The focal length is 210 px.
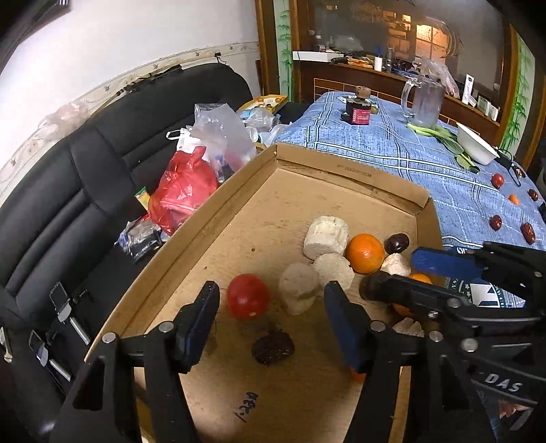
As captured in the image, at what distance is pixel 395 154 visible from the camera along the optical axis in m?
0.281

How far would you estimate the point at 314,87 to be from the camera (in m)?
1.021

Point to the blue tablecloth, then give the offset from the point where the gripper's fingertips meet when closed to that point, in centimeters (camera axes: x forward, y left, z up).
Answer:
(392, 150), offset (15.2, -19.5, 16.3)

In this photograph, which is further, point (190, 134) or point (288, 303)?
point (190, 134)

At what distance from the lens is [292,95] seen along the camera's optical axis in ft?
4.008

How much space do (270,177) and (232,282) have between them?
0.519ft

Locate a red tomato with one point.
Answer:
[247,295]

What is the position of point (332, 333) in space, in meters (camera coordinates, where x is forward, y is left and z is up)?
(0.133, -0.043, -0.074)

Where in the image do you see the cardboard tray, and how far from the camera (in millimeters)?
[218,218], 191 millimeters

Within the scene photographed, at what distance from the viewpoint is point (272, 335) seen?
123 millimetres

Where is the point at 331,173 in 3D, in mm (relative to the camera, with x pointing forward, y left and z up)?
(244, -73, 68)

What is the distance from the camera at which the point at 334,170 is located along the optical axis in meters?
0.237

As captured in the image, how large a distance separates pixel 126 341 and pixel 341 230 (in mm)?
157

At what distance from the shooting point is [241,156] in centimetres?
69.1

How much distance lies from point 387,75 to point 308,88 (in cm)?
50.2

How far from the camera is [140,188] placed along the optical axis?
0.720 m

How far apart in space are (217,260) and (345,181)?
0.173m

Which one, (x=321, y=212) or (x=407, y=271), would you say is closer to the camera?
(x=407, y=271)

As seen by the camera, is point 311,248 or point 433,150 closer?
point 311,248

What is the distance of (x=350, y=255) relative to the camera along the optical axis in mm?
159
